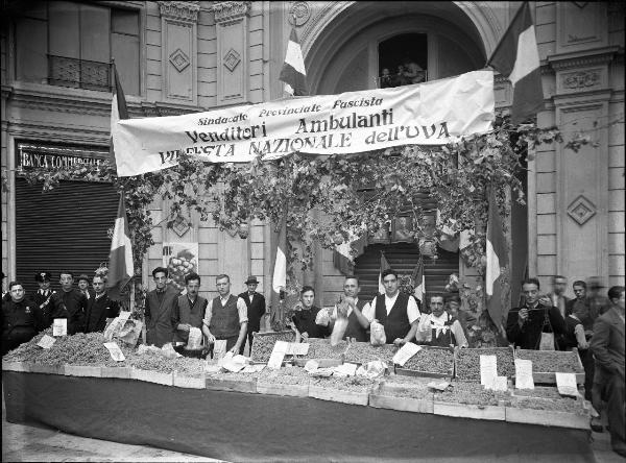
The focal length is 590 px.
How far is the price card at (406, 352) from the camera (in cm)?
609.8
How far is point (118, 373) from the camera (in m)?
6.727
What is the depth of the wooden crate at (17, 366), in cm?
740.6
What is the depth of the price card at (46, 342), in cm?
762.1
